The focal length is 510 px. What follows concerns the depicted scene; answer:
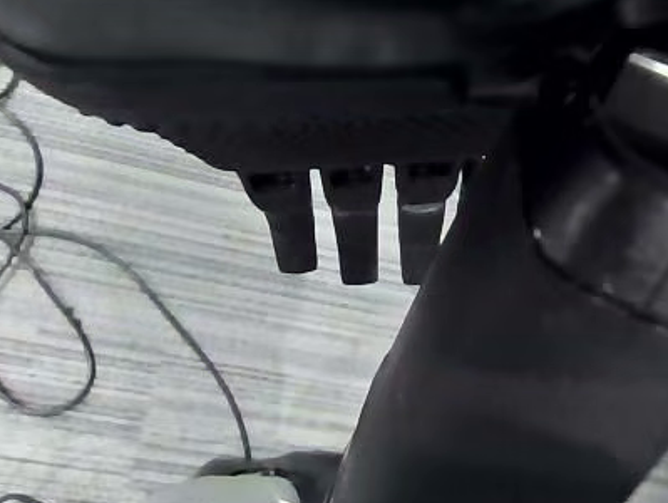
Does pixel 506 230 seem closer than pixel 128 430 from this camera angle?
Yes

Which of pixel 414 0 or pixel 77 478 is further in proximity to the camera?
pixel 77 478

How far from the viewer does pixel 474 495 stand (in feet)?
0.196

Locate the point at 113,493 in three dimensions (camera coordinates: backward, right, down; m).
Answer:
(-0.510, -0.213, 0.237)

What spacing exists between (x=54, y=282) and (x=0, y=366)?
3.65 inches

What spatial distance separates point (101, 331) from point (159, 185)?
0.167 meters

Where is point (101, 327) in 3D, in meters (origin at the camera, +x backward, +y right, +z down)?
(-0.548, -0.235, 0.079)

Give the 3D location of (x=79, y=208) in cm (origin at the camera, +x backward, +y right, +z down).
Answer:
(-57.9, -26.5, -4.3)

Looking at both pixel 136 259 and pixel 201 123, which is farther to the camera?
pixel 136 259

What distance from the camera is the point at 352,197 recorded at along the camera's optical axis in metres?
0.131

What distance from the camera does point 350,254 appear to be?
17.5cm

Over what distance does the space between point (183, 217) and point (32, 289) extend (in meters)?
0.161

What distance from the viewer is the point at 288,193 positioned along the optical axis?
0.133 meters

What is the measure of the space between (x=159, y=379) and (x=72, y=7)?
0.536 meters

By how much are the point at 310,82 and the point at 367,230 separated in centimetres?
10.6

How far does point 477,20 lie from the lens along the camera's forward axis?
46 millimetres

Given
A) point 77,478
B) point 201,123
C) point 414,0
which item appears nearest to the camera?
point 414,0

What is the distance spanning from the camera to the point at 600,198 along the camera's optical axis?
0.042 meters

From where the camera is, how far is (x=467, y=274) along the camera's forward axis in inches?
2.11

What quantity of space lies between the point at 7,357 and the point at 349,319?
33.8 cm

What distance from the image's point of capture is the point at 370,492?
6.9 centimetres

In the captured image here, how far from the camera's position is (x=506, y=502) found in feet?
0.191

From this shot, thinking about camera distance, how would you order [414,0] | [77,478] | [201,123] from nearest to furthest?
[414,0], [201,123], [77,478]
